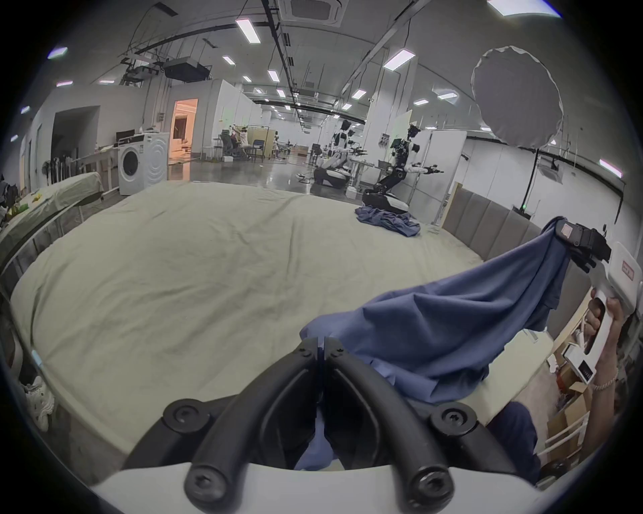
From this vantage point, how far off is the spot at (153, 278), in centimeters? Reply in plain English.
About 27.2 centimeters.
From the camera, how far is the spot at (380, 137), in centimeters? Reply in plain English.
I'd estimate 517.3 centimeters.
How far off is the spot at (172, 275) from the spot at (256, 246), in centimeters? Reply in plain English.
21.4 centimeters
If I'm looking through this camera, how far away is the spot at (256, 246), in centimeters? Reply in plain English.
45.6 centimeters or so.
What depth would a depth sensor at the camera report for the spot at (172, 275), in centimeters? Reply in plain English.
Maybe 29.6 centimeters.
